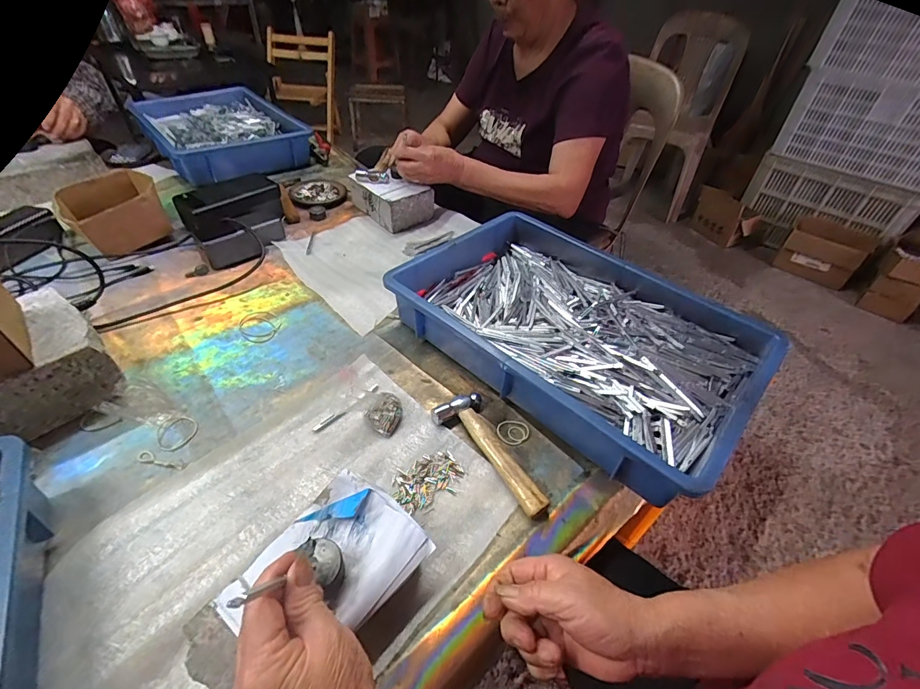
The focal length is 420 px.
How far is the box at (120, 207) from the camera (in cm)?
70.4
